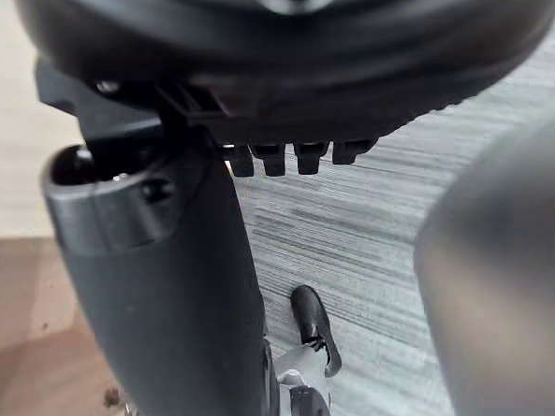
The range from the camera to the surface at [484, 317] is 12 cm.
Looking through the camera, the surface at [371, 342] is about 58 cm away.
Relative to the camera, the surface at [438, 386] sits at a depth of 53 cm.
The distance from the camera to the surface at [493, 184] is 15 cm.
Ranking the surface at [553, 180] and the surface at [368, 334] by depth, the farther comes out as the surface at [368, 334].
The z-distance from the camera to the surface at [150, 320] is 6 cm.
